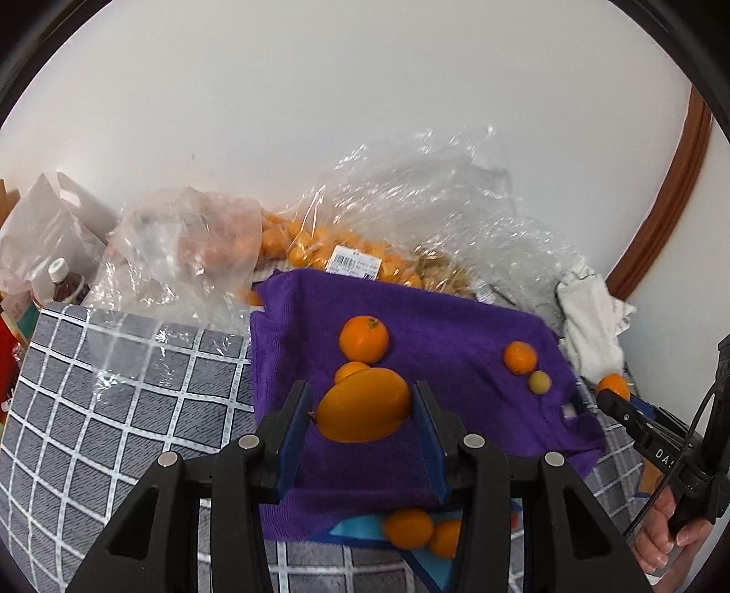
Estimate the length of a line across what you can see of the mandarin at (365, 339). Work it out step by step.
Real size ≈ 4.3 cm
Opposite edges: (339, 335), (389, 344)
Apparent size = √((389 - 339)² + (344 - 335)²) = 51 px
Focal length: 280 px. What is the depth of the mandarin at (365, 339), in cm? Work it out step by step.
Depth = focal length × real size / apparent size = 280 × 4.3 / 51 = 23.6 cm
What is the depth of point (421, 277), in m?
0.35
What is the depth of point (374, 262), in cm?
31.9
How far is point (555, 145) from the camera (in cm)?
29.5
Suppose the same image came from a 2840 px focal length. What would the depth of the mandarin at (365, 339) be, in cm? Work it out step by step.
Depth = focal length × real size / apparent size = 2840 × 4.3 / 51 = 239.5 cm
